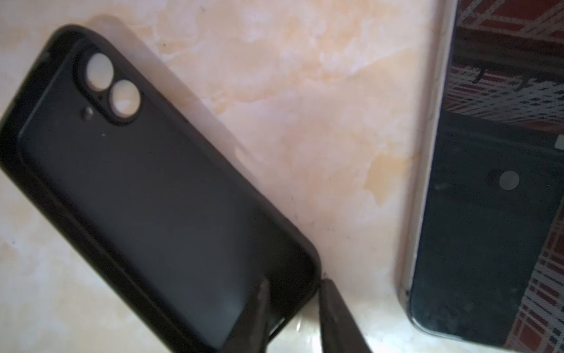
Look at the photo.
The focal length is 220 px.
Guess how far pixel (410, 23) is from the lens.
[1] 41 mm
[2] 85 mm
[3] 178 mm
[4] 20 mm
[2]
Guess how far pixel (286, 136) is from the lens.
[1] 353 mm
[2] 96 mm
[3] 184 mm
[2]
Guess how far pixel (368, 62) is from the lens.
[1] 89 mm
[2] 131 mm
[1]
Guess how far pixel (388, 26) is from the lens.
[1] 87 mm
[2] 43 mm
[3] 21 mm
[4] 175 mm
[1]
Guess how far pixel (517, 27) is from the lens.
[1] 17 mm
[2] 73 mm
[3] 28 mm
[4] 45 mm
[2]
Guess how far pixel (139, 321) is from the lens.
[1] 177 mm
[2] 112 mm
[2]
